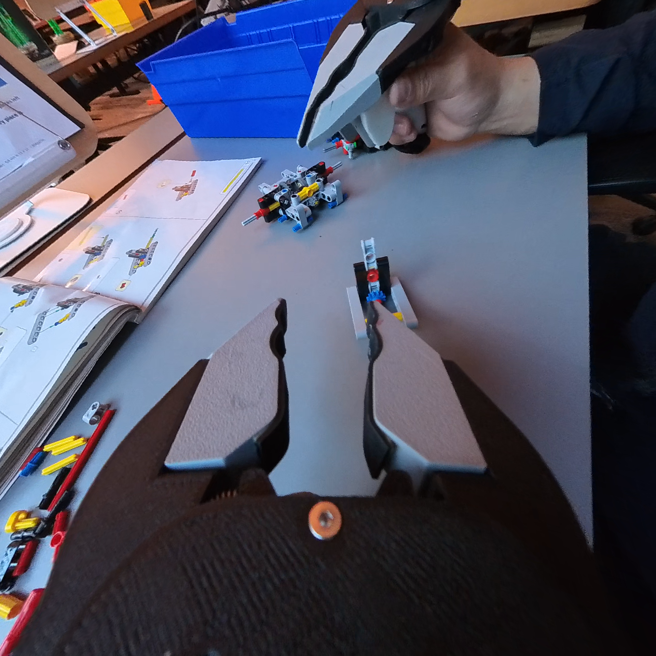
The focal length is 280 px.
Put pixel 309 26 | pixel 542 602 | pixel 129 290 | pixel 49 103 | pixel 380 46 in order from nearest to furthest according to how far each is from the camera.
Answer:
pixel 542 602
pixel 380 46
pixel 129 290
pixel 49 103
pixel 309 26

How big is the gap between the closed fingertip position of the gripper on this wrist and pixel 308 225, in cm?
15.7

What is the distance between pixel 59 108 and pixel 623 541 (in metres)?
0.702

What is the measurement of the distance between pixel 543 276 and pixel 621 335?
0.090 metres

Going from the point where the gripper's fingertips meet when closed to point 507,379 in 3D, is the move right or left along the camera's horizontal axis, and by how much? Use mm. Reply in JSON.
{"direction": "right", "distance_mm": 106}

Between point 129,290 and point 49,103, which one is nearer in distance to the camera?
point 129,290

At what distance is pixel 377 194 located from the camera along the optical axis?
0.285 m

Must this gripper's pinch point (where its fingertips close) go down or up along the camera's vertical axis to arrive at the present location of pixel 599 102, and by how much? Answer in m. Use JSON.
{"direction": "up", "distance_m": 0.186}

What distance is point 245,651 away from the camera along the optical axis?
0.037 m

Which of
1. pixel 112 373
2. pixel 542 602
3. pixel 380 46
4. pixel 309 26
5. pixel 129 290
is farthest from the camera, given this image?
pixel 309 26

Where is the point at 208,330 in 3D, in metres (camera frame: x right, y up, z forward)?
(-0.100, -0.002, 0.230)

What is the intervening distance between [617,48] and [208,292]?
404 millimetres

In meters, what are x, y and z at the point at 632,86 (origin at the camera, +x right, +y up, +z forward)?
(0.259, 0.205, 0.235)

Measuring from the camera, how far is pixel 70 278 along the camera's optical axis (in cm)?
30.5

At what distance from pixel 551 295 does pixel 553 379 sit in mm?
62

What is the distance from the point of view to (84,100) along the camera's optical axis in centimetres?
132.8

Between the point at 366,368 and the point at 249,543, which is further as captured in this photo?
the point at 366,368

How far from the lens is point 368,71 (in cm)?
19.0

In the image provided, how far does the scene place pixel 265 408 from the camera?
76mm

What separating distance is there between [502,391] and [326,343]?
113mm

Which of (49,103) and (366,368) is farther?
(49,103)

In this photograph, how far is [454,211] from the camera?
24.8cm

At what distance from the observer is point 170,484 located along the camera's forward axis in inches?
2.31

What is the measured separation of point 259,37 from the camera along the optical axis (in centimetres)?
48.0

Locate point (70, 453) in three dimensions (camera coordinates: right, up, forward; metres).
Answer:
(-0.182, -0.088, 0.194)

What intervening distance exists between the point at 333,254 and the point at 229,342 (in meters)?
0.171

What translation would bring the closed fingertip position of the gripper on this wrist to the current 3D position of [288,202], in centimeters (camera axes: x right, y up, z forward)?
(-3.9, 11.1, 12.3)
